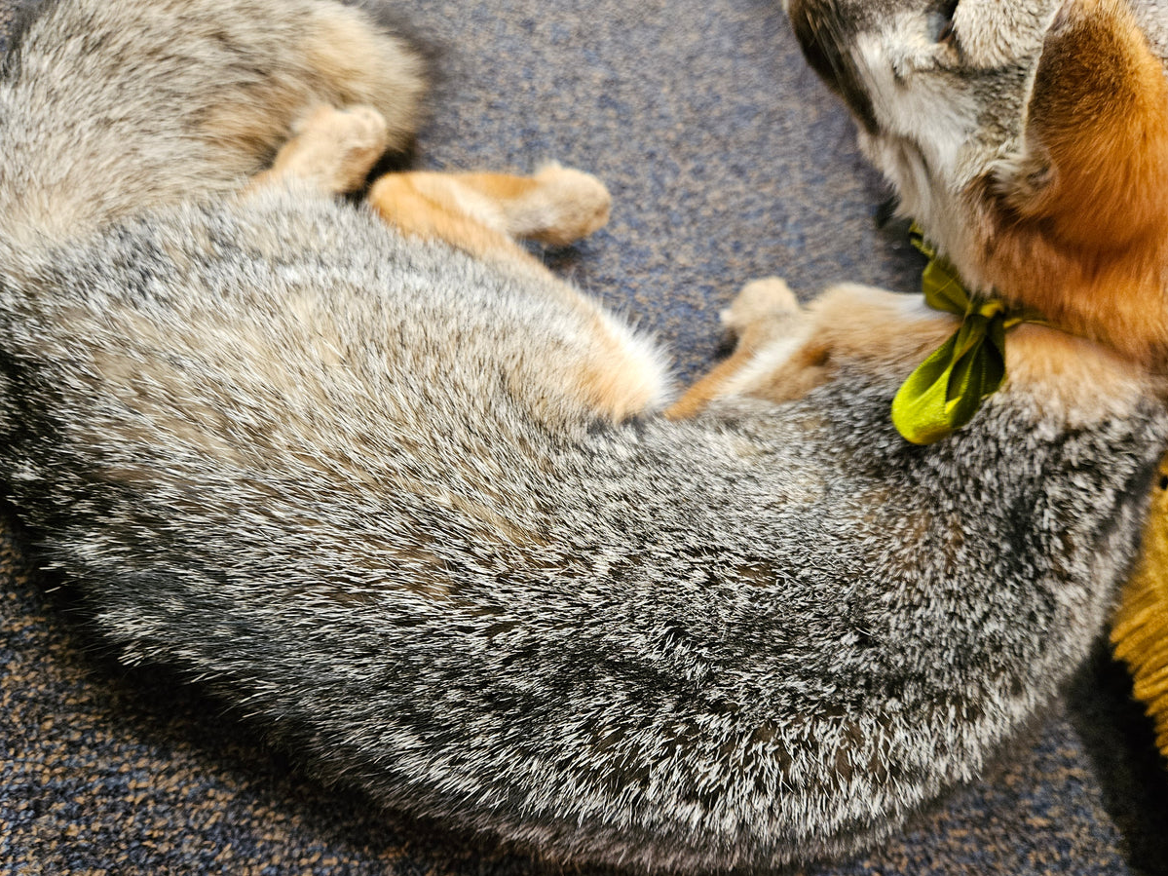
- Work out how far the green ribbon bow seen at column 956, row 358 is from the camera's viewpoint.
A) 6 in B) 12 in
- B
